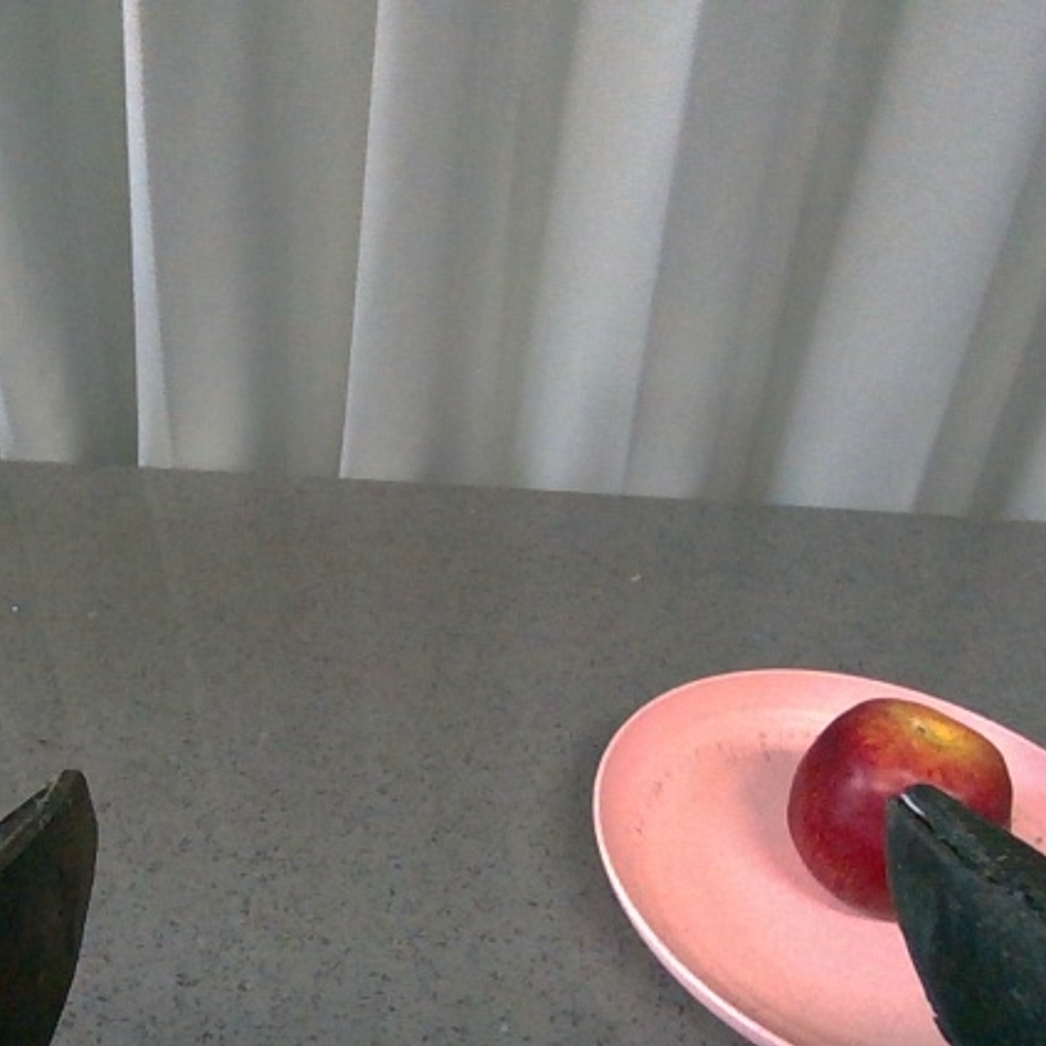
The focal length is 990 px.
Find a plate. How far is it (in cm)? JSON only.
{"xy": [812, 975], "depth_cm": 36.4}
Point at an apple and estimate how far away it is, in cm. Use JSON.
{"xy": [889, 746], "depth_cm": 36.7}
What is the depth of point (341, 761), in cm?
46.6
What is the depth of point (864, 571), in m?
0.628
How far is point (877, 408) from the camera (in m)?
0.663
